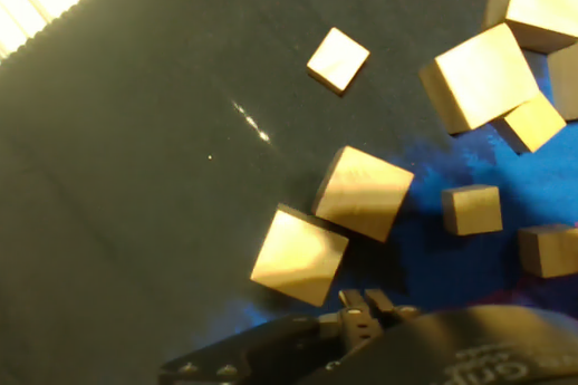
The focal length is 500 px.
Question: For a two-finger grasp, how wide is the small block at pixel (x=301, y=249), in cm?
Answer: 5 cm.

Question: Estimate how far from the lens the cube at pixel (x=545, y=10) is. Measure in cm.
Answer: 31 cm.

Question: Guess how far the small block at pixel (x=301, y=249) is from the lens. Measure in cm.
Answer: 32 cm.

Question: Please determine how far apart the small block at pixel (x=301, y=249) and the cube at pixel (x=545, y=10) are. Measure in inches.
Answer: 8 in.

